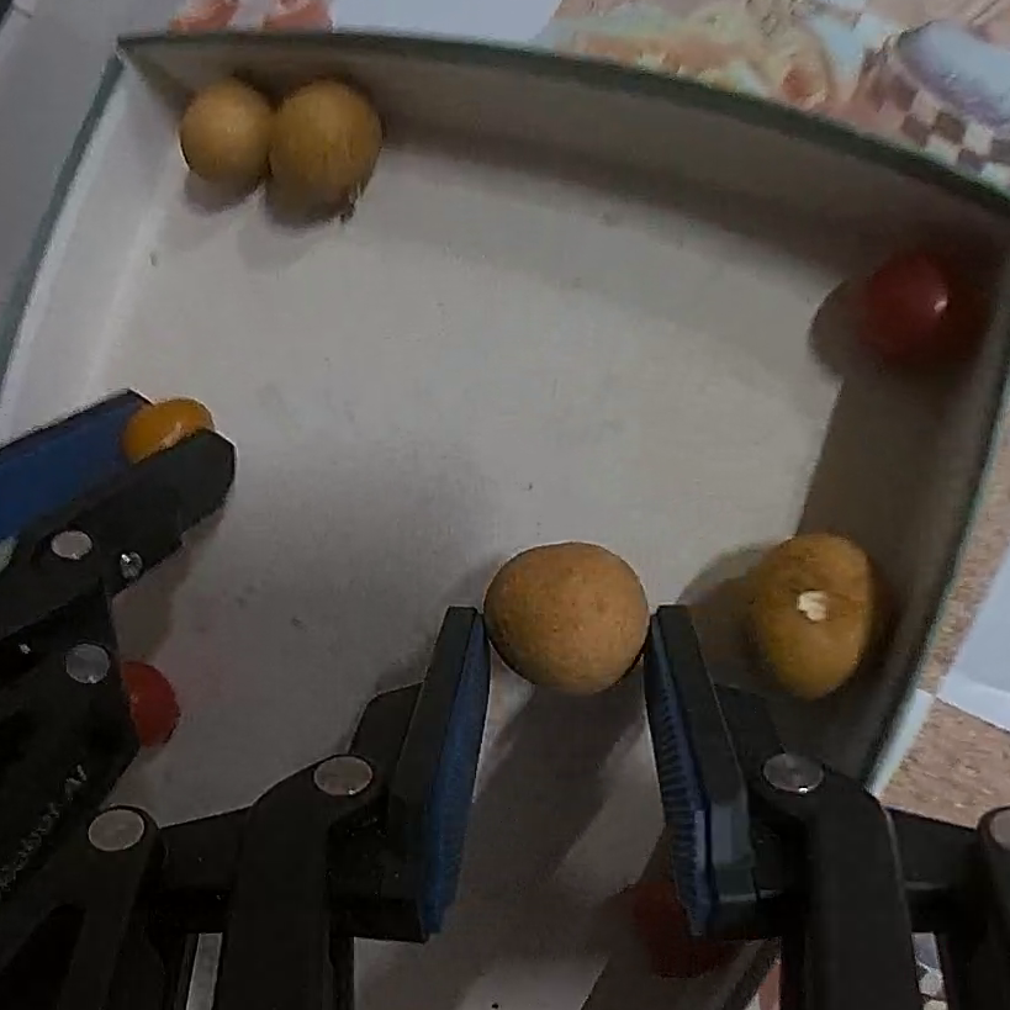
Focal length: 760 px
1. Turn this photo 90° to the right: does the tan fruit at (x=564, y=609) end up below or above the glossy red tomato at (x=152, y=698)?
Below
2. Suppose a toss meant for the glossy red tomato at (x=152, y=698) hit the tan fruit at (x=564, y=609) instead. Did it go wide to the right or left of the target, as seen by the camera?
Right
